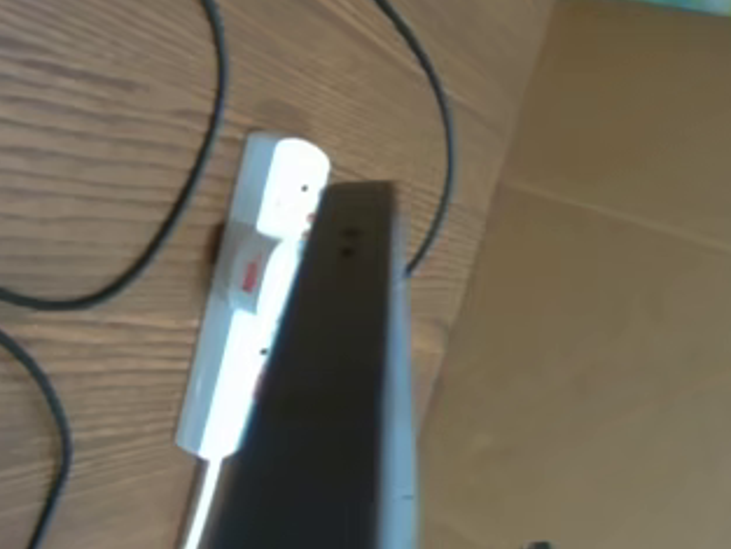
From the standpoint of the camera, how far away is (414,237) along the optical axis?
688mm

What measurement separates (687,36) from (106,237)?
593 millimetres

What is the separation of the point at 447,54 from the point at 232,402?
33.9 cm

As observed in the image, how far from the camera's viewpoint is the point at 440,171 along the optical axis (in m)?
0.696

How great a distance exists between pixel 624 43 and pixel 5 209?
0.617 metres

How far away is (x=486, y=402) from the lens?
0.805m

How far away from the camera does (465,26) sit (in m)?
0.652

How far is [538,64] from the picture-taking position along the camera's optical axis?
0.800m

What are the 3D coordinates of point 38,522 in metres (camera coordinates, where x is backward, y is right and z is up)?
(-0.418, -0.174, -0.133)

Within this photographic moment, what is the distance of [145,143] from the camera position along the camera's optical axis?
40.7cm

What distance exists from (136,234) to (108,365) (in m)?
0.074

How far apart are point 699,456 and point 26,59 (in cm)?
64.1

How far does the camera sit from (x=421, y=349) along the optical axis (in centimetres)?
77.8

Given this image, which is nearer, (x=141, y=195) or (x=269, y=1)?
(x=141, y=195)

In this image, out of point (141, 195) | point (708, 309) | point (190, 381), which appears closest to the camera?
point (141, 195)

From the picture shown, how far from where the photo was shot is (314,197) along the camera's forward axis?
19.36 inches

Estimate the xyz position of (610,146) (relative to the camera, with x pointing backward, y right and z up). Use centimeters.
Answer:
(-75.6, 24.9, 13.0)

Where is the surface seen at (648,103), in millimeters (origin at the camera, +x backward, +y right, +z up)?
(-741, 282, 170)

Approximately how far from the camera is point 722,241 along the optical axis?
69.7 centimetres

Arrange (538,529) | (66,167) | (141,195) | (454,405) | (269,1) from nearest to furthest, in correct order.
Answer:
(66,167) < (141,195) < (269,1) < (538,529) < (454,405)

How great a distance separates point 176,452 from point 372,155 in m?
0.259

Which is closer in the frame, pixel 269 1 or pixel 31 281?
pixel 31 281

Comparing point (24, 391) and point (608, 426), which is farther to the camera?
point (608, 426)
